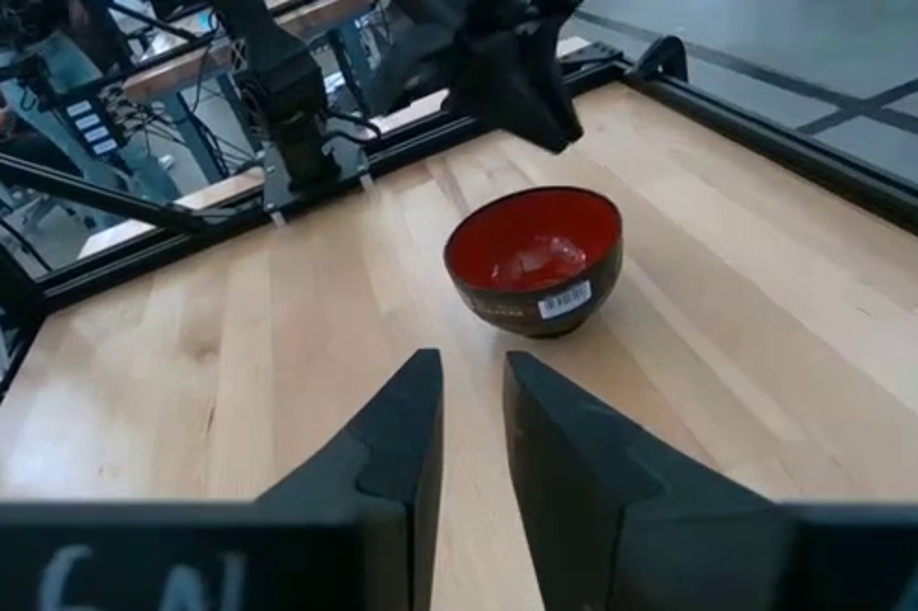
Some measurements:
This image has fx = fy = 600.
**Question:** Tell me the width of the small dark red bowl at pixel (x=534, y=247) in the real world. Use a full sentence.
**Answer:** The true width of the small dark red bowl at pixel (x=534, y=247) is 112 mm.

